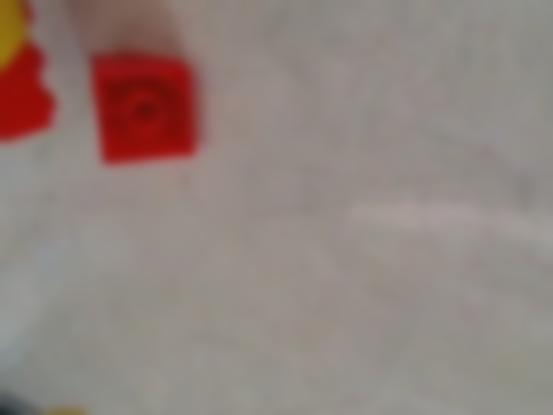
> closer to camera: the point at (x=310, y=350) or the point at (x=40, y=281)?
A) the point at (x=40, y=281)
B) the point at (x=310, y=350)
B) the point at (x=310, y=350)
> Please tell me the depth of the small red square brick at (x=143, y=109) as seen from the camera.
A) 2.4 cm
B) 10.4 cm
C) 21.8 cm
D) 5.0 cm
C) 21.8 cm
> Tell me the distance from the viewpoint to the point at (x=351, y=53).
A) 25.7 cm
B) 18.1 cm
B) 18.1 cm
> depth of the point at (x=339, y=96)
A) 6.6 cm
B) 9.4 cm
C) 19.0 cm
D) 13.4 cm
C) 19.0 cm
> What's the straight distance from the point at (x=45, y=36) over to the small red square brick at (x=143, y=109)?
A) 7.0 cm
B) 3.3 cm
A) 7.0 cm
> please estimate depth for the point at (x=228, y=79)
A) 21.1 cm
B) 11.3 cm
A) 21.1 cm
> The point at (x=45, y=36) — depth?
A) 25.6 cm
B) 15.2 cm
A) 25.6 cm
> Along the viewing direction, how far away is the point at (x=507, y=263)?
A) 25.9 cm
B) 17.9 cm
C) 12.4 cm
B) 17.9 cm
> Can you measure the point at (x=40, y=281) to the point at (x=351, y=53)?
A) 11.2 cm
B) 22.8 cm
B) 22.8 cm
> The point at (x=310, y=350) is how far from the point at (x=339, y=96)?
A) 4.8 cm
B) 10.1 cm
B) 10.1 cm
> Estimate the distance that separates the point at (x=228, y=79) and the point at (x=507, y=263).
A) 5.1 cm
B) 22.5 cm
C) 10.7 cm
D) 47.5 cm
C) 10.7 cm
